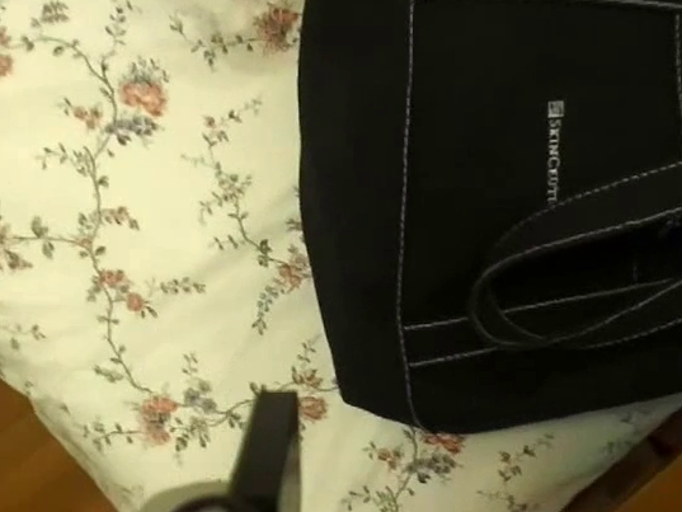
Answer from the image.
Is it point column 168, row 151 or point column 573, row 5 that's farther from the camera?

point column 168, row 151

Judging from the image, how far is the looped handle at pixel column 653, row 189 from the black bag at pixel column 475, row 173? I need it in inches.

4.5

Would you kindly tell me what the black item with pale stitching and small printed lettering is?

It is a black fabric bag with a looped handle.

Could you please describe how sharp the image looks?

Soft and slightly blurry

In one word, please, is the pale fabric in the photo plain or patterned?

Patterned

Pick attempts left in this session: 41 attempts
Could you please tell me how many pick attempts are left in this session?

41 attempts

